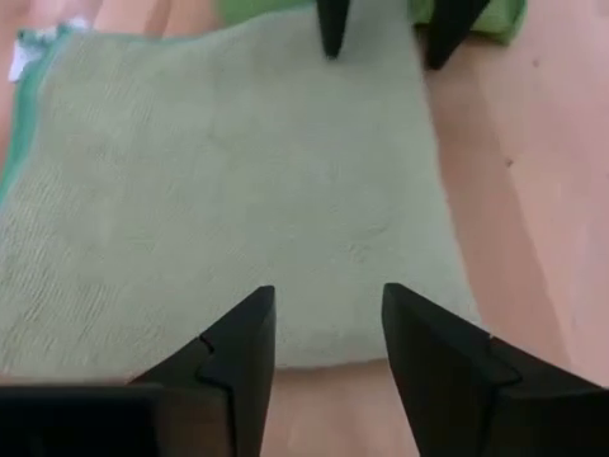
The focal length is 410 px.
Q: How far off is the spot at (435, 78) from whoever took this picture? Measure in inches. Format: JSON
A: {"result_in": 9.2}
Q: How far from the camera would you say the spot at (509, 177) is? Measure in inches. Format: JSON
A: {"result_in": 7.9}
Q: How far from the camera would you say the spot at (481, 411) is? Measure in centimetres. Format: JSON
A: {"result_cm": 6.2}
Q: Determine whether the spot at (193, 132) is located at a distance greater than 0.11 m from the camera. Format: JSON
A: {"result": true}
